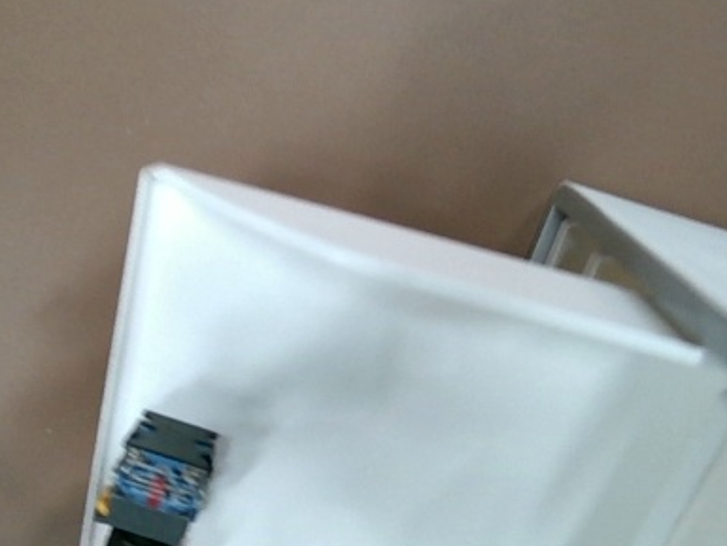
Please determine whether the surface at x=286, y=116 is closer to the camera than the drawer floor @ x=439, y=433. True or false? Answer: False
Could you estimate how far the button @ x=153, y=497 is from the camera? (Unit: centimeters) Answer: 29.7 cm
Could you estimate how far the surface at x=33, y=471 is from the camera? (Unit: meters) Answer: 0.481 m
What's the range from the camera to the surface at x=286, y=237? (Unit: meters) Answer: 0.244 m
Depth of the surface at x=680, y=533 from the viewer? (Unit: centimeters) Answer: 28.4 cm
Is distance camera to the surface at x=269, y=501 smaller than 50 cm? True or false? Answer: True
